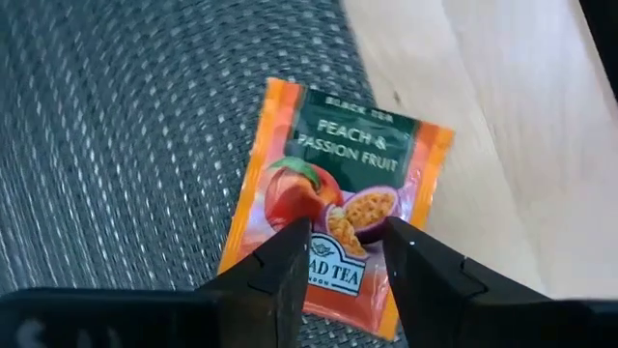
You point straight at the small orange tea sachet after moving 0.2 centimetres to the right and 2.5 centimetres up.
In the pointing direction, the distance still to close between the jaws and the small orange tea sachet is 0.5 centimetres.
